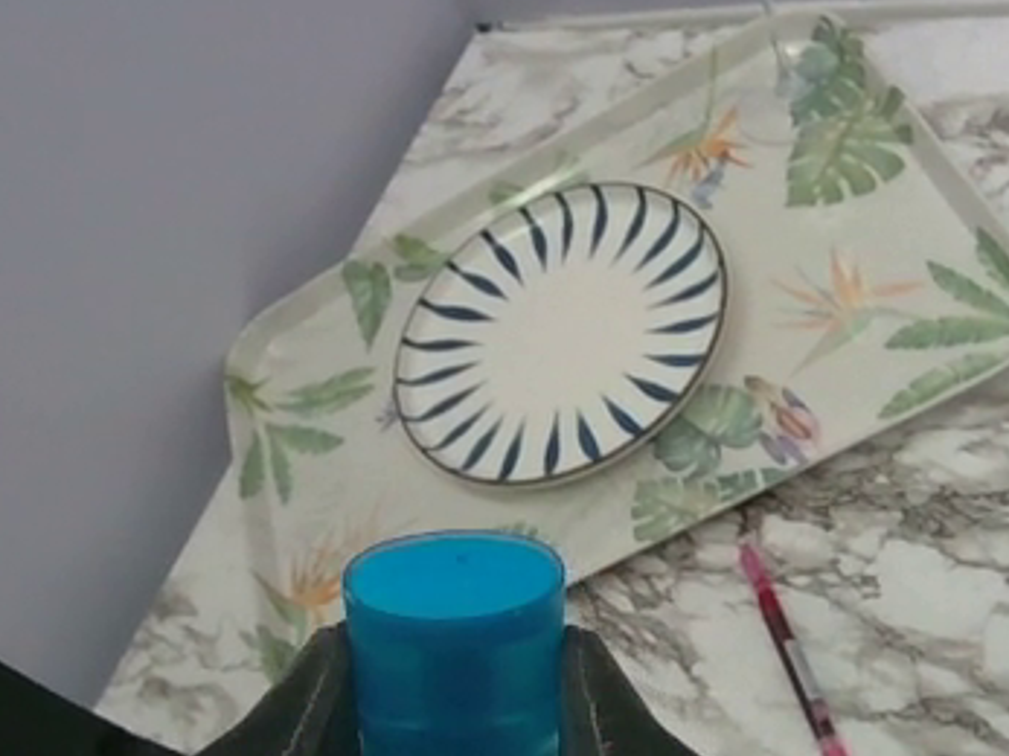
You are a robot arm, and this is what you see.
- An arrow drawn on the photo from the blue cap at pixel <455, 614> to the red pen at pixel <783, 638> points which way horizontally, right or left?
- Right.
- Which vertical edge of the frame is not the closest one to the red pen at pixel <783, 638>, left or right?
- Left.
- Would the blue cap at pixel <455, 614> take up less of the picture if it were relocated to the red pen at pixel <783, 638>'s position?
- Yes.
